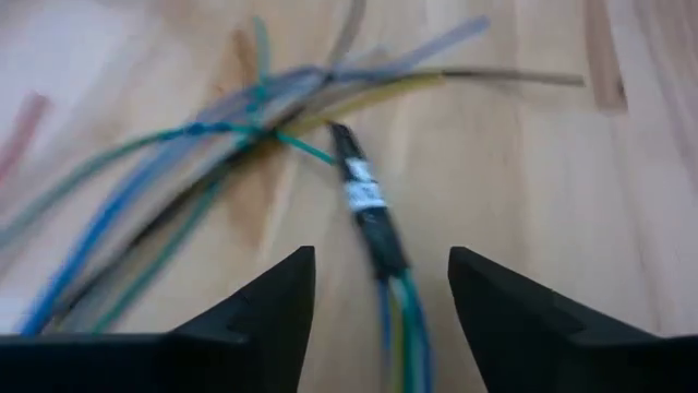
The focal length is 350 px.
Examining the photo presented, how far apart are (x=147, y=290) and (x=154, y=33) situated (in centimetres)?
13.5

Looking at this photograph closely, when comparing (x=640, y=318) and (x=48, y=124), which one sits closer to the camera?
(x=640, y=318)

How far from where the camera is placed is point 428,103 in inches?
6.41

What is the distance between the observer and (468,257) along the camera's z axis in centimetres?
9.6

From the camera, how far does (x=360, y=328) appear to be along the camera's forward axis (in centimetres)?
12.0

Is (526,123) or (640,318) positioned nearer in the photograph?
(640,318)

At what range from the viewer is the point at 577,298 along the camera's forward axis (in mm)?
125

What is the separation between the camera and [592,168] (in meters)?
0.148

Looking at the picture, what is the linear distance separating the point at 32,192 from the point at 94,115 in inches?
1.64

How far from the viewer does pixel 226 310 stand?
6.5 centimetres

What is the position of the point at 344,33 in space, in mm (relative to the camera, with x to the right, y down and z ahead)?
(-4, -86, 182)

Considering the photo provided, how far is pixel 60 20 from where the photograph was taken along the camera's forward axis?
187 mm

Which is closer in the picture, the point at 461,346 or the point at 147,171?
the point at 461,346

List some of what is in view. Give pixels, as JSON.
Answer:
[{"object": "cables", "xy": [365, 202]}]

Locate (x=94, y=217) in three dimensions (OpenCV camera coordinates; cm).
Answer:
(-10.2, 0.7, 13.8)

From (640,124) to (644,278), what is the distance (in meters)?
0.073

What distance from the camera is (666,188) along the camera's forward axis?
14.4cm

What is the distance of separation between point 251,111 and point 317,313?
0.310 ft
